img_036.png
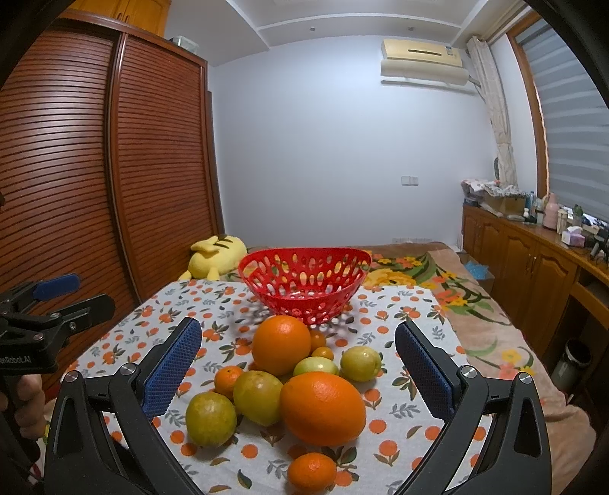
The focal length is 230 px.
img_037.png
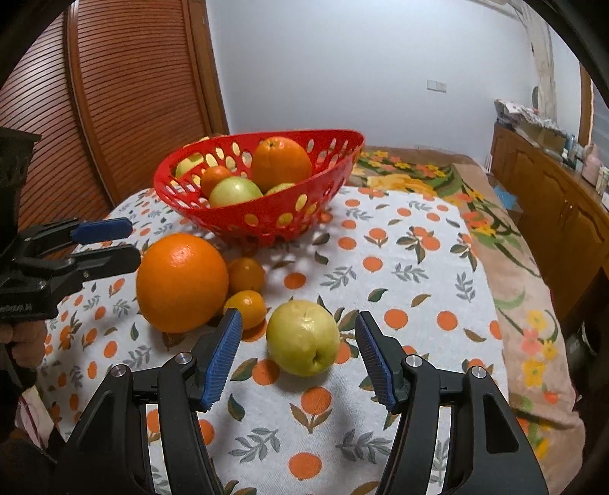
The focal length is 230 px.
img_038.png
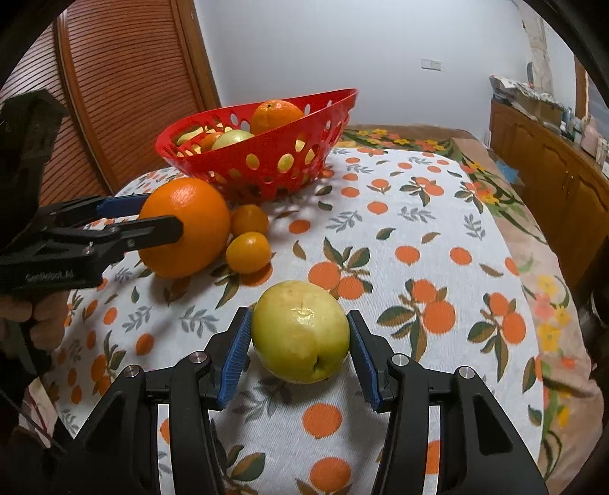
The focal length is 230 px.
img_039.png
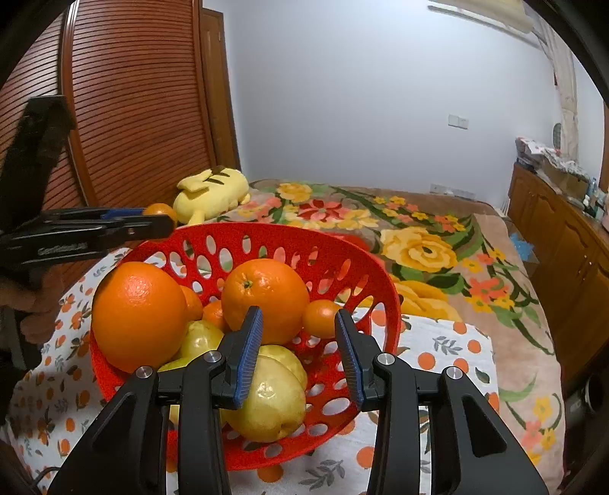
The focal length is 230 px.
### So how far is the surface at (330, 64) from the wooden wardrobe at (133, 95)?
149 cm

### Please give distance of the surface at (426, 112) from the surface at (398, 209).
106 cm

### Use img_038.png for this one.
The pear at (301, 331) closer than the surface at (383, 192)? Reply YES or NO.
YES

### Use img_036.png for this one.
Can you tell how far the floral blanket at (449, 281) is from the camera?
101 cm

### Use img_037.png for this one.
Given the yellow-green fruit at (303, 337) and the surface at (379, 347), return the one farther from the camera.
the yellow-green fruit at (303, 337)

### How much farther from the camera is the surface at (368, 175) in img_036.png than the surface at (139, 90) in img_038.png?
140 cm

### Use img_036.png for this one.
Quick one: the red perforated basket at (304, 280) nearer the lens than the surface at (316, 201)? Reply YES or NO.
YES

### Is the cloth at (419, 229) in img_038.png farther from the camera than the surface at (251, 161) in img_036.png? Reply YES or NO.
NO

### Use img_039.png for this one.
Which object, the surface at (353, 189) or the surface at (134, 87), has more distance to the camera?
the surface at (353, 189)

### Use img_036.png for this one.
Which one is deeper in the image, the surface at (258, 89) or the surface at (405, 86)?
the surface at (258, 89)

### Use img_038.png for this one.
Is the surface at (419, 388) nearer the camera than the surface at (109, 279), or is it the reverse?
the surface at (419, 388)

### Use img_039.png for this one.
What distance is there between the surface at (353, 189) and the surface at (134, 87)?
119 cm

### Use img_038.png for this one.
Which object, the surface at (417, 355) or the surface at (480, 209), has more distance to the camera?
the surface at (480, 209)

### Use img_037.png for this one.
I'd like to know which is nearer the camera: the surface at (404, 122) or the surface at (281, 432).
the surface at (281, 432)

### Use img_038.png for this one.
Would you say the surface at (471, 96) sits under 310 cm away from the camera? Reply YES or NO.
YES

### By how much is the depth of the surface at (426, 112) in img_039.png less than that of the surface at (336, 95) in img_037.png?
30 cm

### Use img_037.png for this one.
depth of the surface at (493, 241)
59 cm

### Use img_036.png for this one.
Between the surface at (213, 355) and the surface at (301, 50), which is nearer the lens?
the surface at (213, 355)

